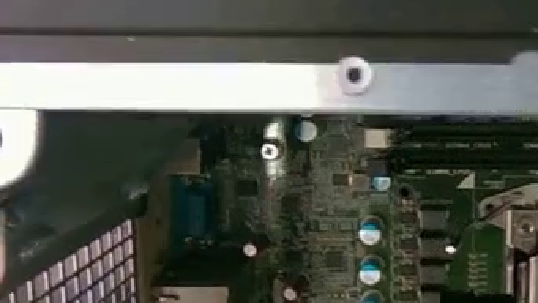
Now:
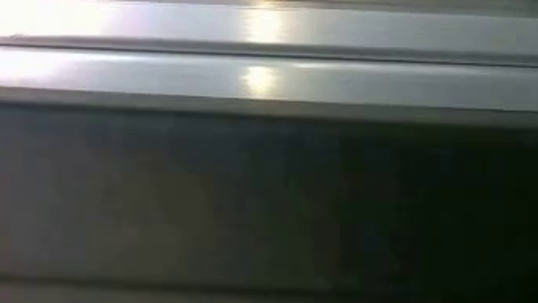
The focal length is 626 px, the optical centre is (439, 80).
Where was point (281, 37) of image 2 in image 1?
out of view
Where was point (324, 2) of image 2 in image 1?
out of view
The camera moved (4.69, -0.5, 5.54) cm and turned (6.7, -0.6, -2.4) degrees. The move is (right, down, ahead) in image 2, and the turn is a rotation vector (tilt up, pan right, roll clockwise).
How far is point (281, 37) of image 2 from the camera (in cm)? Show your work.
Match in image 1: out of view, so can't triangulate
Depth ≈ 21.0 cm
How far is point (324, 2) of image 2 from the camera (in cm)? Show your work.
Match in image 1: out of view, so can't triangulate
Depth ≈ 21.2 cm
